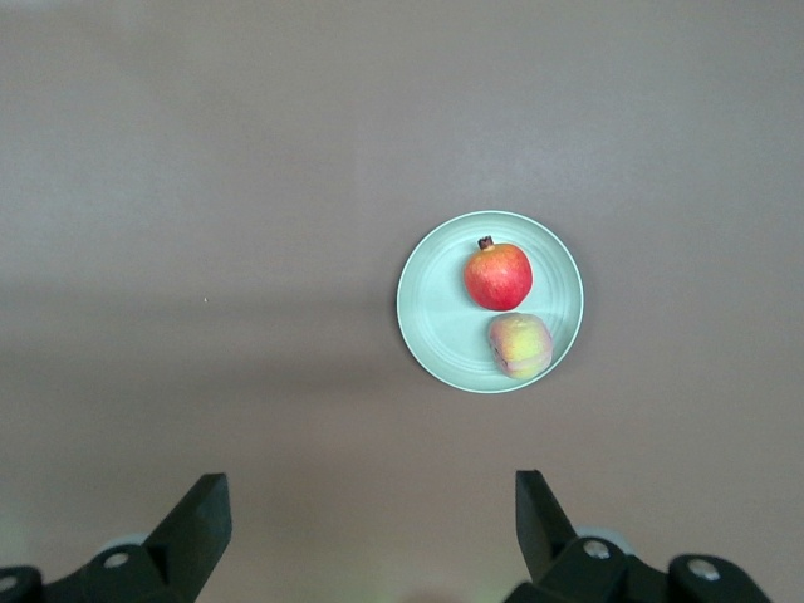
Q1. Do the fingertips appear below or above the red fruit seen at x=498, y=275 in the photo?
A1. In the photo, the fingertips are below the red fruit seen at x=498, y=275.

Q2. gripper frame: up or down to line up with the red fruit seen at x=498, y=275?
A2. The gripper should go up.

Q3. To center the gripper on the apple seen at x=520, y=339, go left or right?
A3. Right, I think.

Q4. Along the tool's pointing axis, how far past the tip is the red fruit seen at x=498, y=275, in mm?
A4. Something like 377 millimeters.

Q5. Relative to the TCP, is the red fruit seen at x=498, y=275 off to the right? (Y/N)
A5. Y

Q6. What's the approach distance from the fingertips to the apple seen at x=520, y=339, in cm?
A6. Still 38.4 centimeters.

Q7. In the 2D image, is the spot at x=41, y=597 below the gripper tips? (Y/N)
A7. Y.

